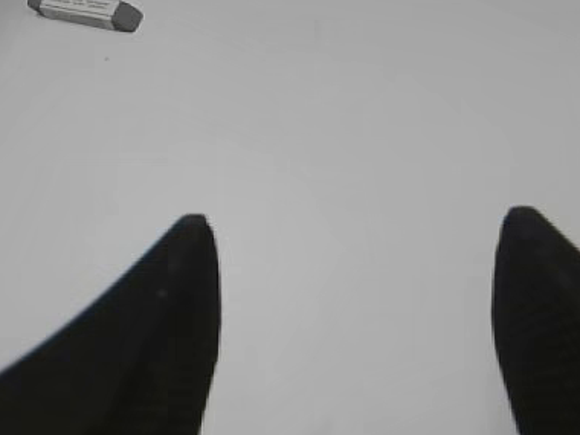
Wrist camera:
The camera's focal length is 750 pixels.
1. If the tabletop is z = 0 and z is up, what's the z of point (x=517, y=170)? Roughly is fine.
About 0 inches
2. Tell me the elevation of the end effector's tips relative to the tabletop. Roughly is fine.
About 9 inches
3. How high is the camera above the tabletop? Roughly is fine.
About 14 inches
